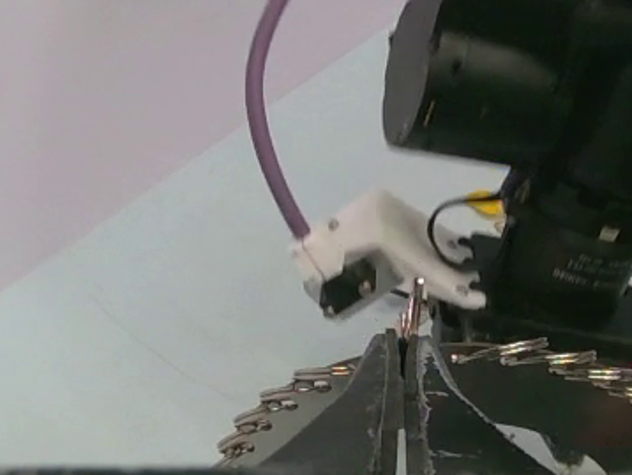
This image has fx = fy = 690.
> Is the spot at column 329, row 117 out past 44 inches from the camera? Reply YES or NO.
NO
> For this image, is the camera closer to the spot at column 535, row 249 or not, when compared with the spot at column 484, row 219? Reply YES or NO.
YES
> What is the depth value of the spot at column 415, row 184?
25.9 inches
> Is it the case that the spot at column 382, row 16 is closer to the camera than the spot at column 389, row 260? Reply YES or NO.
NO
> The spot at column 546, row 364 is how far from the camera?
6.5 inches
